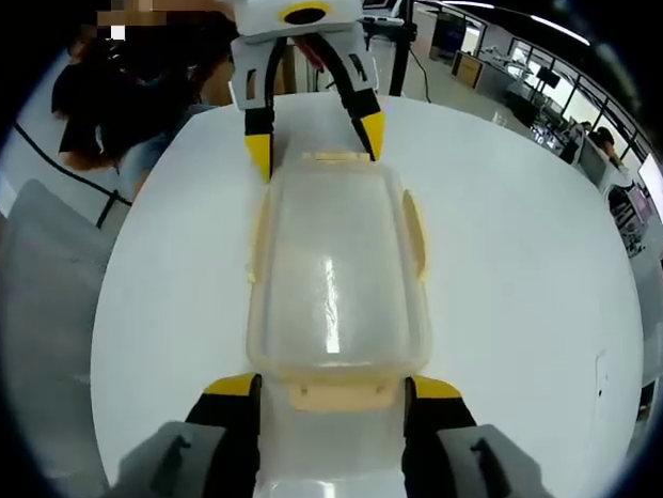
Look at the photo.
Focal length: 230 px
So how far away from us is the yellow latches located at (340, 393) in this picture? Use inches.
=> 4.3 in, roughly.
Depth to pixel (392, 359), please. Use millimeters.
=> The camera is 120 mm from pixel (392, 359).
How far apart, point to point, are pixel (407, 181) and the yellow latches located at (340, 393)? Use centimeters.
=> Straight line: 18.5 cm.
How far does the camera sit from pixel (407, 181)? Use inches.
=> Estimated at 7.8 in.
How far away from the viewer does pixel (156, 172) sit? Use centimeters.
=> That's 21.9 cm.
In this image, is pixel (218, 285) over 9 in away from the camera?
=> no
